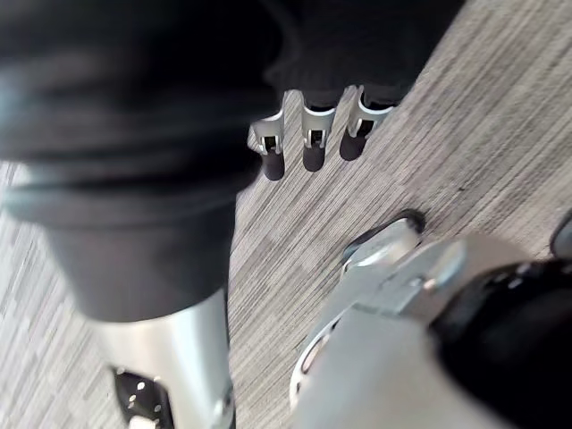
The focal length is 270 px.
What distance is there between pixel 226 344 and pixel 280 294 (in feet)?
1.81

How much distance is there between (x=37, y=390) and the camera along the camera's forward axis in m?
1.07

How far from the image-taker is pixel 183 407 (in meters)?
0.08

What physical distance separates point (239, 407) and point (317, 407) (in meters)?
0.70

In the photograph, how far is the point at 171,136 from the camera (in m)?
0.05

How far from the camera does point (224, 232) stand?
0.07 metres

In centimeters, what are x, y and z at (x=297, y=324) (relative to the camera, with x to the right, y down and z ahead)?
(4.5, 23.1, 62.0)

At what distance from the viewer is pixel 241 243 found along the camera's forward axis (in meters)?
0.66

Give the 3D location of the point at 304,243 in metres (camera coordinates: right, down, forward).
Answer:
(0.059, 0.043, 0.596)

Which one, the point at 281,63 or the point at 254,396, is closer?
the point at 281,63

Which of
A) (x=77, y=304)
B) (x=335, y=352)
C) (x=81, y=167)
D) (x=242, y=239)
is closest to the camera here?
(x=81, y=167)

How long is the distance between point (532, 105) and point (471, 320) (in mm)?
489

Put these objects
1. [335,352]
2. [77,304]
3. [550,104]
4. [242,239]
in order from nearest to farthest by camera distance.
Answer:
[77,304] → [335,352] → [550,104] → [242,239]

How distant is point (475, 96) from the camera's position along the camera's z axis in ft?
1.49

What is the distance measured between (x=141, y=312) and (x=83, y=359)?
115.7cm

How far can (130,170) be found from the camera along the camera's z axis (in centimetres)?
4.8

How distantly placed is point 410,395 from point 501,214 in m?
0.48

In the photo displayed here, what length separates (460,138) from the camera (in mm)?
468

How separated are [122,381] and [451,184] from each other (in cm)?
54.8

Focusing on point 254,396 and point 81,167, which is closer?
point 81,167

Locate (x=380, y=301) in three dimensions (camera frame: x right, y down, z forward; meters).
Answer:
(0.069, 0.052, 0.182)

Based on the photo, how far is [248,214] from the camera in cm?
64.6

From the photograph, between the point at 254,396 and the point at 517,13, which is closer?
the point at 517,13
